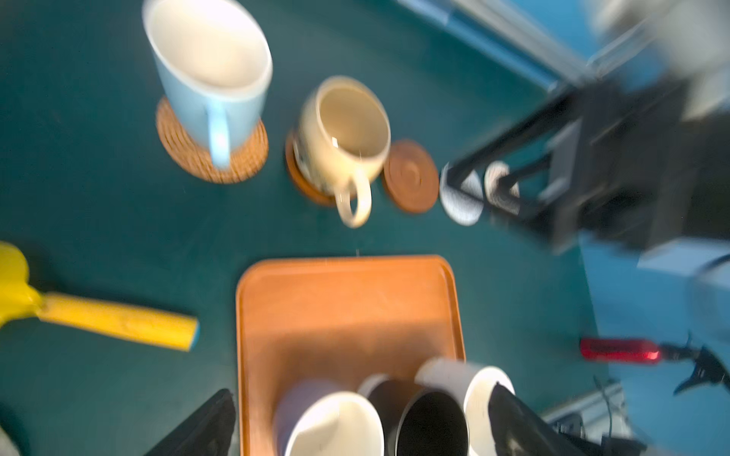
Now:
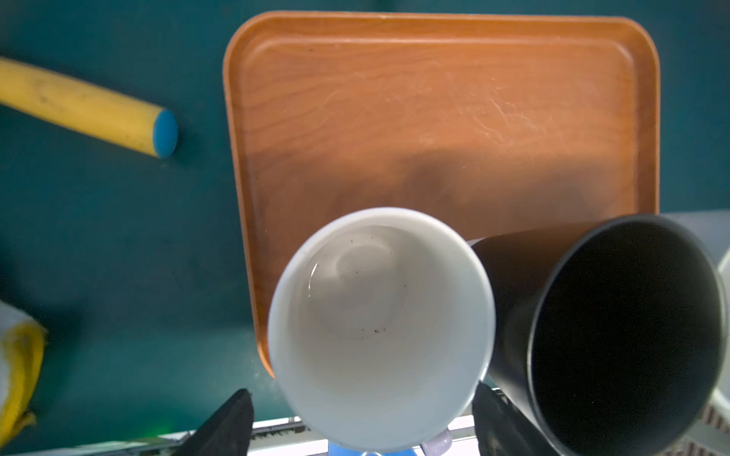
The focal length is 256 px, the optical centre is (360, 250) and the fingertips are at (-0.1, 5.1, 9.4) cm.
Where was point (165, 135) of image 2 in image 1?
[196, 336]
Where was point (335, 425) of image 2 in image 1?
out of view
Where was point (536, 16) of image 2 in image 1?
[399, 257]
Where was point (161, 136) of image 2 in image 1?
[194, 338]
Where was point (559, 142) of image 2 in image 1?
[415, 313]
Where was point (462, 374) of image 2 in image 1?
out of view
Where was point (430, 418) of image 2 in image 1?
out of view
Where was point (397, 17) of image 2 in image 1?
[333, 259]
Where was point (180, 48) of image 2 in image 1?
[205, 276]
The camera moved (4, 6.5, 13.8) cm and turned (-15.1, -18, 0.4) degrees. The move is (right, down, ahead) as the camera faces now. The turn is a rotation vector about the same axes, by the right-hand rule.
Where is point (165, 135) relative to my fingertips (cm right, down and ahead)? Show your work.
Match in image 1: (196, 336)
Lens distortion: small
Corrected for the turn = (196, 336) rotated by (15.1, 18, -0.4) degrees = (298, 260)
Shift in x = 298 - 165 = 133 px
Pixels from centre = 298 - 360 = -62 px
Depth = (focal length × move right - pixels from centre × move ahead) / shift = (256 × 4 - (-62) × 13.8) / 133 = (1024 - (-855.6)) / 133 = 1879.6 / 133 = 14.1 cm
Right of the camera ≈ -10.8 cm
Down from the camera ≈ -6.0 cm
From the fingertips = (right, down, depth) - fingertips = (-10.8, -6.0, 14.1) - (-0.1, 5.1, 9.4) = (-10.7, -11.1, 4.7) cm
Is that point where the fingertips would close? no
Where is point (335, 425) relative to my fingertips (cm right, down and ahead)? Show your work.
Match in image 1: out of view, so can't triangulate
Depth ≈ 9.3 cm
Right of the camera ≈ -0.9 cm
Down from the camera ≈ 5.9 cm
From the fingertips = (right, down, depth) - fingertips = (-0.9, 5.9, 9.3) - (-0.1, 5.1, 9.4) = (-0.8, 0.8, -0.1) cm
Is that point where the fingertips would close? yes
